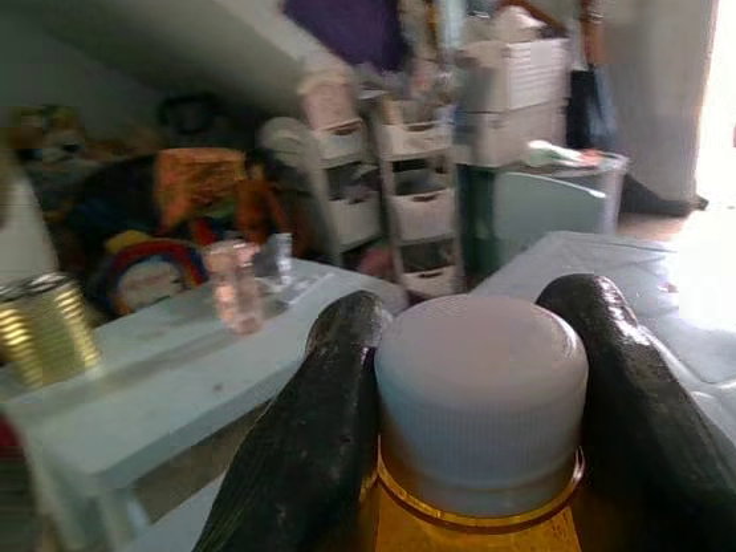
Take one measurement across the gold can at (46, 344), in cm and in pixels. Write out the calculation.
True size: about 20.0 cm
Edge pixels: (28, 279), (57, 381)
Size in the image = sqrt((57 - 28)^2 + (381 - 279)^2) = 106 px
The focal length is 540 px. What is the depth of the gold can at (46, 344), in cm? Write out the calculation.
Depth = focal length * true size / size in the image = 540 * 20.0 / 106 = 101.9 cm
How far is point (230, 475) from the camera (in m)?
0.061
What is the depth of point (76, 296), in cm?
99.7
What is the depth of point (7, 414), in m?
0.925
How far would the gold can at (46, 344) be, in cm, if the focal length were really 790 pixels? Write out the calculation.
Depth = focal length * true size / size in the image = 790 * 20.0 / 106 = 149.1 cm
